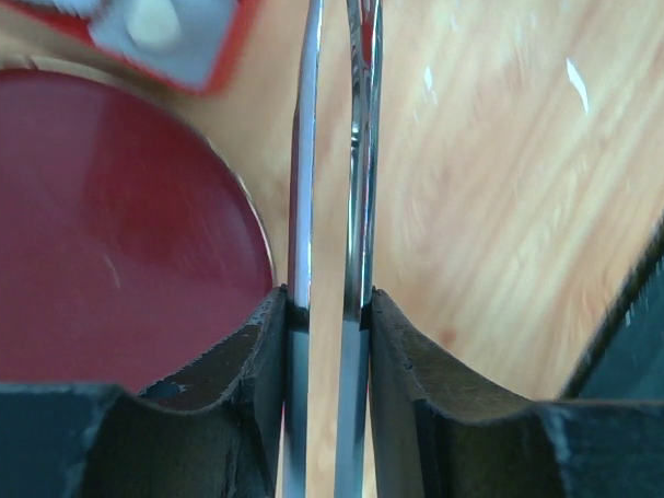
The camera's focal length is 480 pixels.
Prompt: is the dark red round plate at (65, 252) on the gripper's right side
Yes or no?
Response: no

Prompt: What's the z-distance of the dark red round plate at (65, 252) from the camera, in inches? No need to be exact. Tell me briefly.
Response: Roughly 13 inches.

